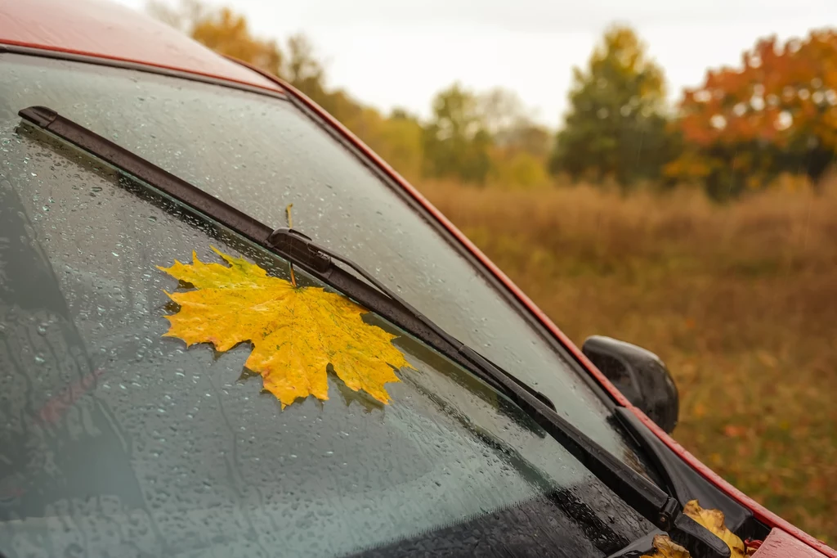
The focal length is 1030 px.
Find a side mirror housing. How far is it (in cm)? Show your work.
Position in the image: (637, 377)
Endpoints: (593, 336), (676, 415)
Apparent size = √((676 - 593)² + (415 - 336)²) = 115 px
Real size ≈ 20.0 cm
Depth = focal length × real size / apparent size = 1030 × 20.0 / 115 = 179.1 cm
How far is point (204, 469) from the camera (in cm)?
121.6
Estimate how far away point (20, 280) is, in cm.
128.2
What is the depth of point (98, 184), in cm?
142.2
